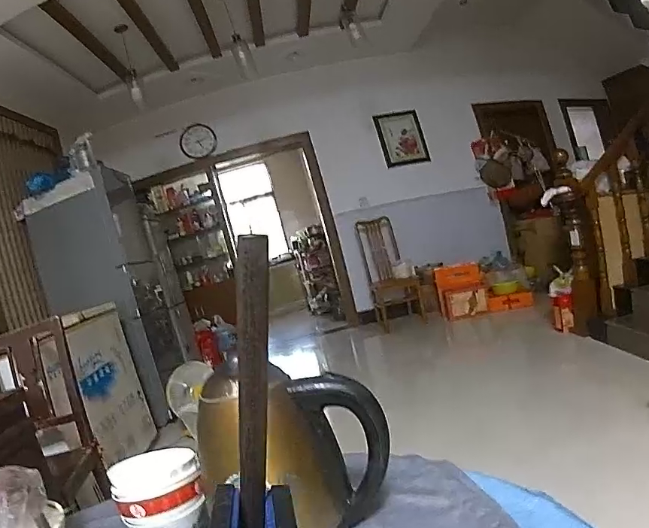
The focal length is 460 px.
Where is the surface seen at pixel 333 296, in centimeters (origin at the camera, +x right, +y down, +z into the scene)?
(9.6, 34.7, 493.8)

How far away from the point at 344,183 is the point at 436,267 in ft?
4.023

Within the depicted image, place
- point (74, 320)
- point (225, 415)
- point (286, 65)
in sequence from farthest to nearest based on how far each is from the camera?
point (286, 65)
point (74, 320)
point (225, 415)

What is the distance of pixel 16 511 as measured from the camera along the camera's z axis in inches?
14.81

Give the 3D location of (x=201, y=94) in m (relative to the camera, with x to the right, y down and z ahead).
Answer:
(-1.167, -1.802, 4.458)

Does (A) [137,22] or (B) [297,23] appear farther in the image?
(B) [297,23]

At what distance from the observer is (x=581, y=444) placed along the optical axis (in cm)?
151.6

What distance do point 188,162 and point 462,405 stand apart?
3543 mm

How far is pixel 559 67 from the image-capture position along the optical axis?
4.743m

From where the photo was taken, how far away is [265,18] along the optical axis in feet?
11.224

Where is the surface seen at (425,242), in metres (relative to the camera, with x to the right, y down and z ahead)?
(1.032, -0.246, 4.697)

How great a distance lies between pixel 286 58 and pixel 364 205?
5.438 feet

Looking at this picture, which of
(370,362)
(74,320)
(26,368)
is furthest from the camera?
(370,362)

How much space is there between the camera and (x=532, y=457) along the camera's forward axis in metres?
1.533

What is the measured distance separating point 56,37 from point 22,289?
5.749ft

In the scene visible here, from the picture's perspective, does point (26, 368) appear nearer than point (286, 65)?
Yes

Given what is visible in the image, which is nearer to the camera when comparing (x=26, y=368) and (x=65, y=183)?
(x=26, y=368)

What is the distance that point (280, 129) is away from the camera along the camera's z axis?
458.3 centimetres

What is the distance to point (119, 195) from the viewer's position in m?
3.016

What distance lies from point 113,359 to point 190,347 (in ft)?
5.348

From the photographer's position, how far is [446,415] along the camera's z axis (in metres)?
2.103

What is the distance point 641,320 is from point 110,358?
3.078 metres

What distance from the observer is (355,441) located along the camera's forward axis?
6.856 ft
